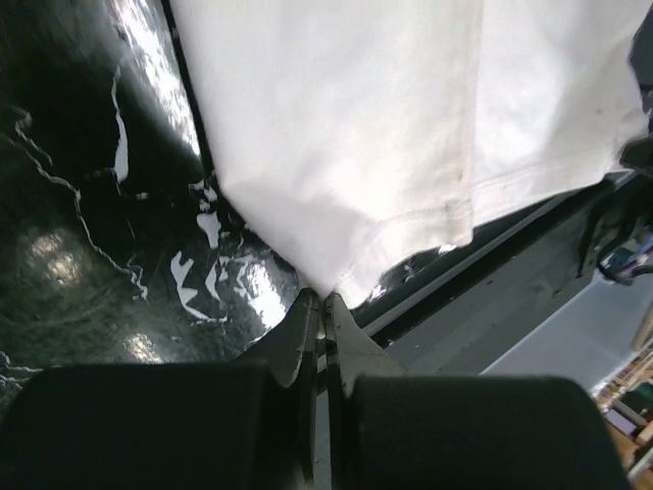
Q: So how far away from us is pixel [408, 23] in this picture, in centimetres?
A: 13.5 centimetres
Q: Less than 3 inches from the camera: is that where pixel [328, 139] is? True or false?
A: false
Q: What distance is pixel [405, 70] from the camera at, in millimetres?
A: 144 millimetres
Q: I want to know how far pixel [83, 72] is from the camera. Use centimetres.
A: 10.0 centimetres
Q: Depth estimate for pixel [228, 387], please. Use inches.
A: 1.3 inches
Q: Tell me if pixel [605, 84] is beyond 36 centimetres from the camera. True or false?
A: false
